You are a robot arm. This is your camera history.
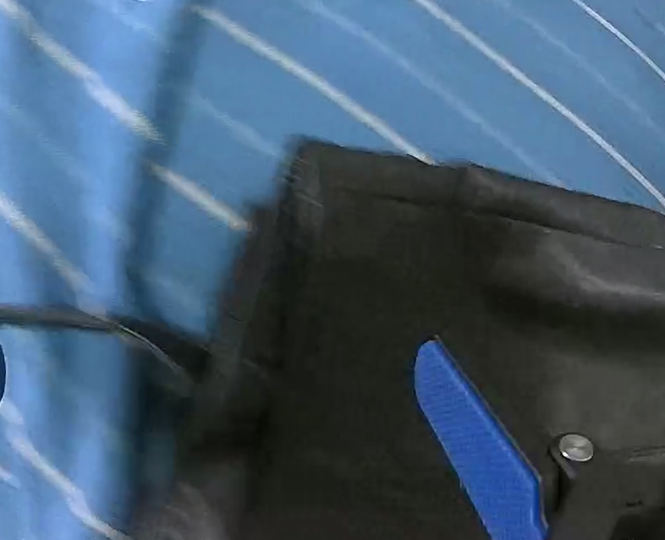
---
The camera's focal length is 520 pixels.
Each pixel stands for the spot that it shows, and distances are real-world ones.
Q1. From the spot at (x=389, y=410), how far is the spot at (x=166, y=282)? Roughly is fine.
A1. 10 centimeters

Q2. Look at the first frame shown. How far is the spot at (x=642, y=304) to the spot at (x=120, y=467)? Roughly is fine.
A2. 23 centimeters

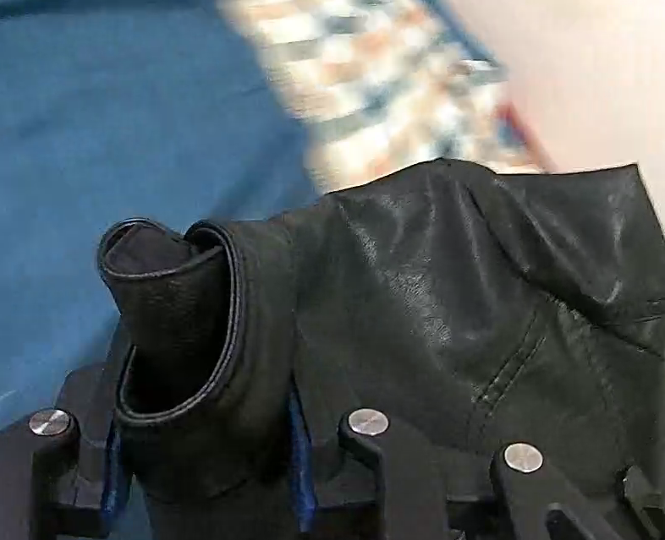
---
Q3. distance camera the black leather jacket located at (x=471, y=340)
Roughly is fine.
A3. 21 centimeters

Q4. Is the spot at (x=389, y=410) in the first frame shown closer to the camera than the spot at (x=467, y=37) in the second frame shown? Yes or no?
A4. Yes

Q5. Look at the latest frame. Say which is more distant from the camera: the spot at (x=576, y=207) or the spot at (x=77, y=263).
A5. The spot at (x=77, y=263)

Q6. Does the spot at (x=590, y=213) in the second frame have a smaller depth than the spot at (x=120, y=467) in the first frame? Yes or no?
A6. No

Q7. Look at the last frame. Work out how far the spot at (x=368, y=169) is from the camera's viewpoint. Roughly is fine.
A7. 73 centimeters

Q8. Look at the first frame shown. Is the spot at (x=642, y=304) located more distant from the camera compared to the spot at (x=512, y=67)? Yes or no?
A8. No

